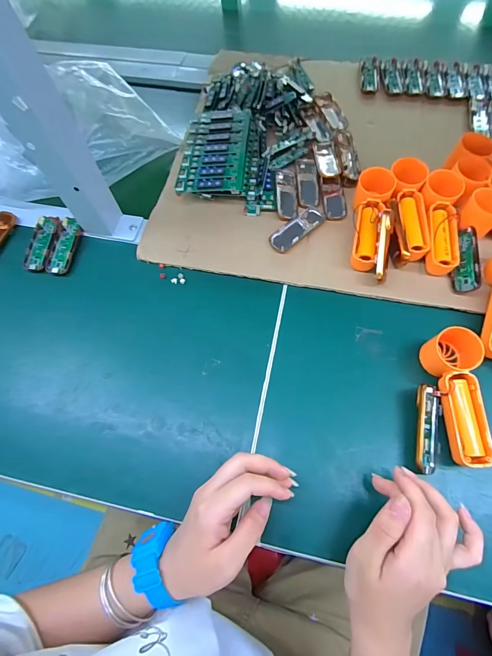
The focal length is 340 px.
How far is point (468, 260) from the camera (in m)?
0.394
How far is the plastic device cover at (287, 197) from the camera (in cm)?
45.7
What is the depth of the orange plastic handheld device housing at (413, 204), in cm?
41.8
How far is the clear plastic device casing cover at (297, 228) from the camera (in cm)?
43.8
